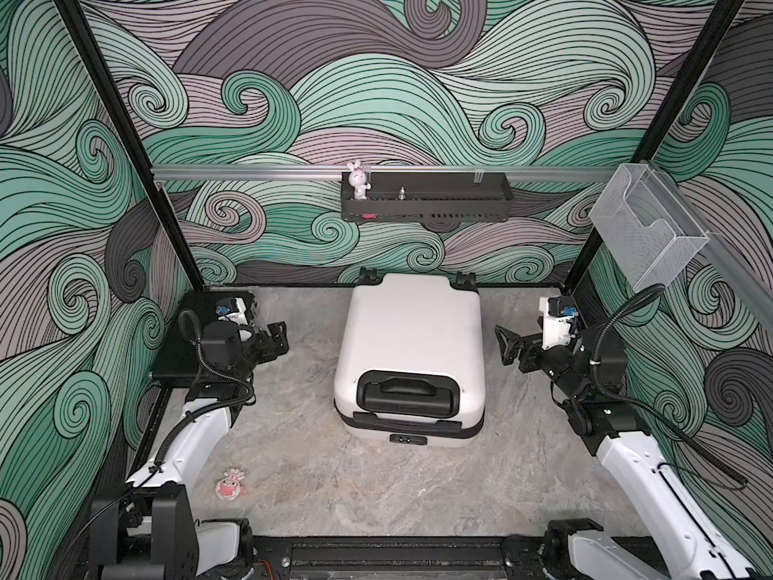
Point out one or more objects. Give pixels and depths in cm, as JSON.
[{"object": "black base rail", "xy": [302, 558], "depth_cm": 76.2}, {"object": "white bunny figurine", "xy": [357, 177], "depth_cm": 89.4}]
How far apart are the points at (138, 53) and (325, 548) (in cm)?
106.5
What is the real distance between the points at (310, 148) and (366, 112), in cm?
16.1
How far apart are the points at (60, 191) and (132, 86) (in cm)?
29.6
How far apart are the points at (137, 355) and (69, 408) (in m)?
0.23
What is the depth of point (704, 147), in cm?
78.5
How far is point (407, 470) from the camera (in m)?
0.87
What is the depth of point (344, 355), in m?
0.84
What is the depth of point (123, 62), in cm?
79.8
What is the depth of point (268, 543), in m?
0.78
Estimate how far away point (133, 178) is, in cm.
94.1
